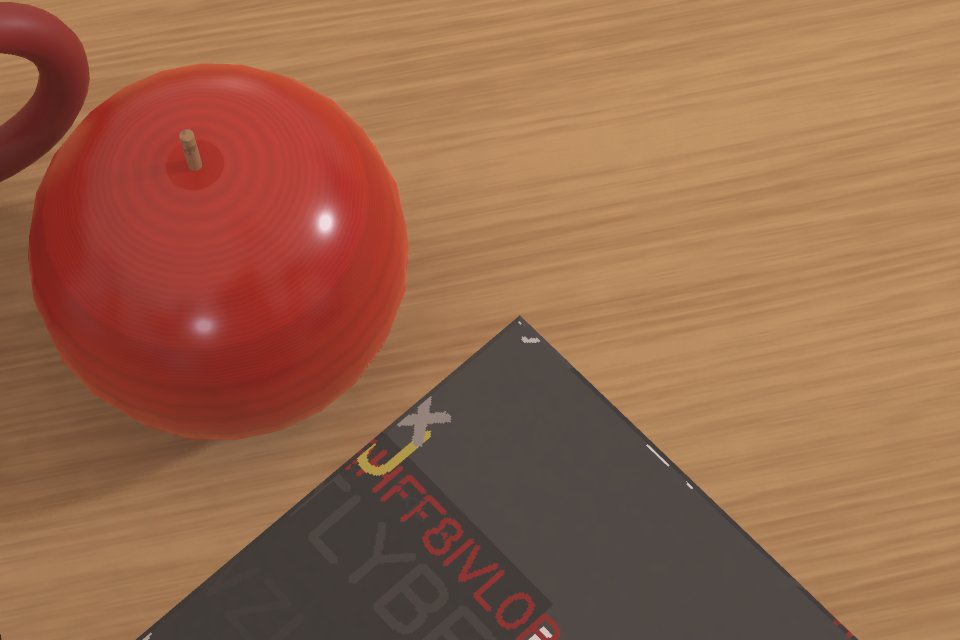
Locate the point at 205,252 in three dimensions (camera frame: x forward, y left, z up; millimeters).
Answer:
(361, 48, 12)

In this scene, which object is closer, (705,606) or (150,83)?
(705,606)

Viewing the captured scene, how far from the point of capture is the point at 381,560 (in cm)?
22.0

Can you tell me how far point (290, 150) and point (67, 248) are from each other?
0.044 m

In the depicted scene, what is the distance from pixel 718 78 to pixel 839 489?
98 millimetres

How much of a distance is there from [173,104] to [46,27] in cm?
3.6

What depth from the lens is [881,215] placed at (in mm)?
434

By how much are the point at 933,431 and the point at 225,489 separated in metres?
0.142

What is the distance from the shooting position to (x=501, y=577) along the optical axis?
0.717 ft

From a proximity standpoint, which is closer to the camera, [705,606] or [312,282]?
[705,606]

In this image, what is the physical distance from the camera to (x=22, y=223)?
43.7 centimetres

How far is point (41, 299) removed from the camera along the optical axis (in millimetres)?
381

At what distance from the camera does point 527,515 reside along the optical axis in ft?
0.727

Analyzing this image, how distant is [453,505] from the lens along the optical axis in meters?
0.222

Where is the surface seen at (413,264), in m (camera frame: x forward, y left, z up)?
(0.431, 0.014, 0.012)

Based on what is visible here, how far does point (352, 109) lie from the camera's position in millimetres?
448

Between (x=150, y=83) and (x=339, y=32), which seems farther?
(x=339, y=32)

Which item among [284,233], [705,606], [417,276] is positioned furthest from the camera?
[417,276]

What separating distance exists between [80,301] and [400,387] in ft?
0.252

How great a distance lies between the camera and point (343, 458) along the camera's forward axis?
0.413 meters

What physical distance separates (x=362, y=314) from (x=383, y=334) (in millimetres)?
13

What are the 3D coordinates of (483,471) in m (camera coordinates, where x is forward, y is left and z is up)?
(0.224, 0.000, -0.016)

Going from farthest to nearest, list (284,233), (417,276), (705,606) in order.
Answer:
(417,276), (284,233), (705,606)
